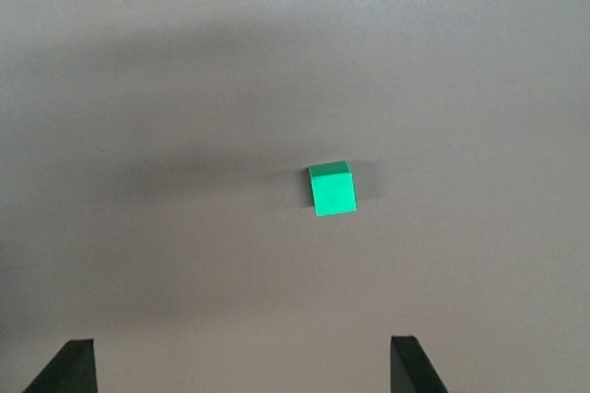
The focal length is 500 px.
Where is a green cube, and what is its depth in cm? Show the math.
Pixel: (333, 182)
Edge pixels: (329, 163), (337, 214)
Size in pixels = √((337 − 329)² + (214 − 163)²) = 52 px
True size ≈ 4.6 cm
Depth = focal length × true size ÷ size in pixels = 500 × 4.6 ÷ 52 = 44.2 cm
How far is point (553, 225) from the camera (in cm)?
47.4
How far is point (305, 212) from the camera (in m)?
0.474
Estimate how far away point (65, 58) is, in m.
0.431
